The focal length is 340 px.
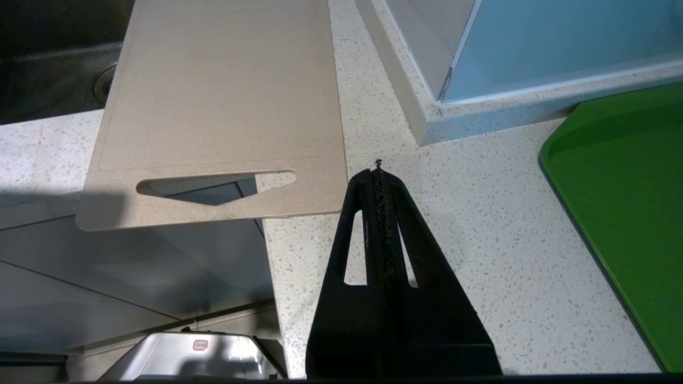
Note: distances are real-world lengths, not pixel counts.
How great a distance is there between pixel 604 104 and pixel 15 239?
0.666 metres

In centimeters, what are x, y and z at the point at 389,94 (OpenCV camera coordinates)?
(5.6, -11.4, 39.8)

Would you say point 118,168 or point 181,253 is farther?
point 181,253

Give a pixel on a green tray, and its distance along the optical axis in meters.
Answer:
[630, 202], 0.354 meters

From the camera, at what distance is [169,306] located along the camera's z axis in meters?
0.754

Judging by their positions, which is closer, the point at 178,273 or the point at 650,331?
the point at 650,331

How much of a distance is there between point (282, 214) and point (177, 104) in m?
0.180

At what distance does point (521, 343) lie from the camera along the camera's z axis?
277 millimetres

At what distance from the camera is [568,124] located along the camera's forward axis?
1.231ft

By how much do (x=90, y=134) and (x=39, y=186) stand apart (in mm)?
67

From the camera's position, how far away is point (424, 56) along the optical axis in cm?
33.5

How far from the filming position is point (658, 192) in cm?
36.3

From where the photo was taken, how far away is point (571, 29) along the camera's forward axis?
291mm

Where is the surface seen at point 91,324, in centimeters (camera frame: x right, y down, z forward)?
(-53.8, 28.2, 73.3)

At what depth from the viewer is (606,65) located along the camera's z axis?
0.359m

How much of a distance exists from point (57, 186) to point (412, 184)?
0.337m

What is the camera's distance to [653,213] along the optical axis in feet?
1.145

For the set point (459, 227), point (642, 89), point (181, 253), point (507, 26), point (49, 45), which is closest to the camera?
point (507, 26)
